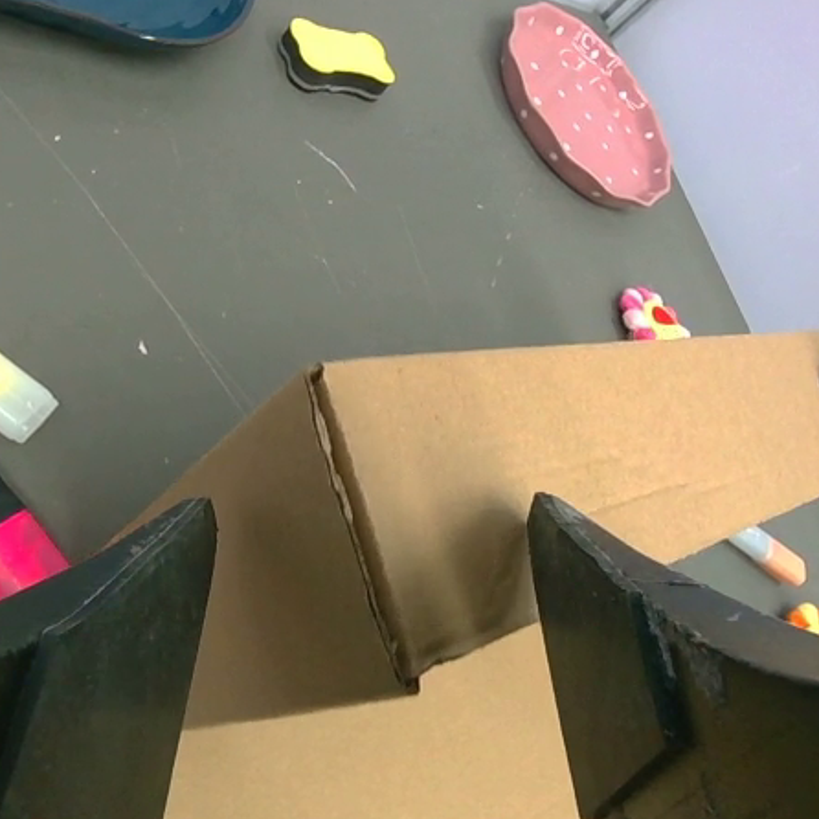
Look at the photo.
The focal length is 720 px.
Hey, quick one: is the dark blue dish at (123, 11) or the pink cap at (13, 557) closer to the gripper's fingertips?
=> the pink cap
Is the dark blue dish at (123, 11) farther from the camera or closer to it than the brown corrugated cardboard box at (377, 485)?
=> farther
Across the image, toward the dark blue dish at (123, 11), which way does the brown corrugated cardboard box at (377, 485) need to go? Left or right?
=> left
Which way, up or down in the image, would the dark blue dish at (123, 11) have to slide to end up at the brown corrugated cardboard box at (377, 485)?
=> down
